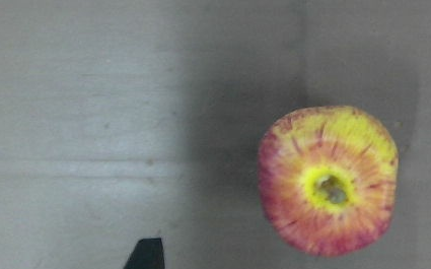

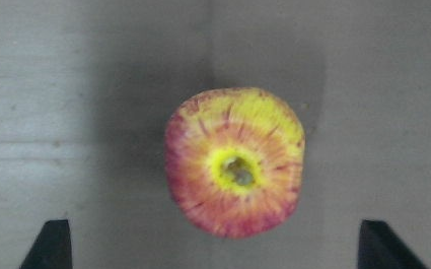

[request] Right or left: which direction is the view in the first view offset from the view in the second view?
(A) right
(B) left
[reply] B
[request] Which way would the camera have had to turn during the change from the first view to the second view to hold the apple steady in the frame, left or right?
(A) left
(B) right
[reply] A
